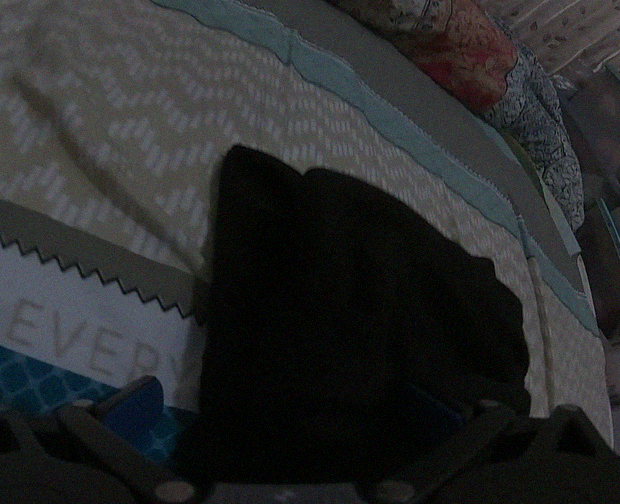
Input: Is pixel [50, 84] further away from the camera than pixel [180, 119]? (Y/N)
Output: N
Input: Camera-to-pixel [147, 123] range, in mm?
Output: Depth: 187 millimeters.
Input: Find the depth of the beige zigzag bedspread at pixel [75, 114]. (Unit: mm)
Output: The beige zigzag bedspread at pixel [75, 114] sits about 145 millimeters away.
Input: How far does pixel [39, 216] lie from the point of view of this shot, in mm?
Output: That's 128 millimeters.
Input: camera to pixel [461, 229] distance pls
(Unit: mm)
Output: Roughly 396 millimeters from the viewpoint.
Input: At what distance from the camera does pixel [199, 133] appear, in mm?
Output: About 205 millimeters from the camera.
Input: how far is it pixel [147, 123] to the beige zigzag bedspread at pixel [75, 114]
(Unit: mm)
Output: roughly 47 millimeters
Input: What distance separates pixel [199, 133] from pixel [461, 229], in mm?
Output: ~304 millimeters
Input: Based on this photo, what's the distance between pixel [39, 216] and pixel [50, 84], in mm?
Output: ~74 millimeters
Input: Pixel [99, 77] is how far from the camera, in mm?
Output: It's about 179 millimeters away.
